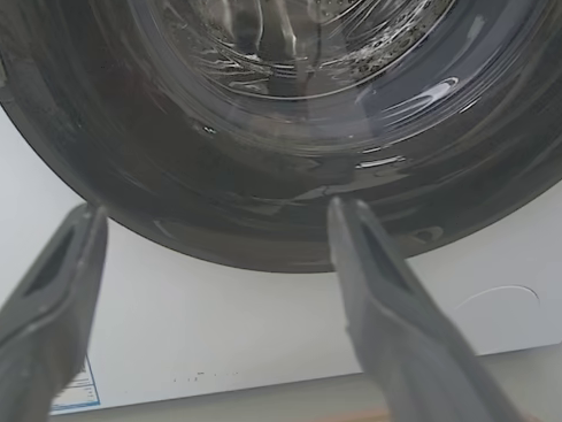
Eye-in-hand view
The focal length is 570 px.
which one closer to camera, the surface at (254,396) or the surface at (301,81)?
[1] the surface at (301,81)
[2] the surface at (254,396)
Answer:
1
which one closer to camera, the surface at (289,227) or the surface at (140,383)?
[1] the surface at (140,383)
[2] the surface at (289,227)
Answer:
2
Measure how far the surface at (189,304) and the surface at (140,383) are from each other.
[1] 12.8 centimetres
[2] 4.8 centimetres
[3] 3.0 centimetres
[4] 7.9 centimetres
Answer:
1
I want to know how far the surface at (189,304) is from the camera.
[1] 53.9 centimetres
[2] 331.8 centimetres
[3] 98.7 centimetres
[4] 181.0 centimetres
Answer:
1
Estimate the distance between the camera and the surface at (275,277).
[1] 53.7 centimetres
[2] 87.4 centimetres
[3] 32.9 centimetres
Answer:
1
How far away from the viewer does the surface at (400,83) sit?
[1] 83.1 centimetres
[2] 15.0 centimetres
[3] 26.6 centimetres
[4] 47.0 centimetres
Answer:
4
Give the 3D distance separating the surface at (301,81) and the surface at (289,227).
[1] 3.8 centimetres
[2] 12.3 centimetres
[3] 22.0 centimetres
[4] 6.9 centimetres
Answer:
2
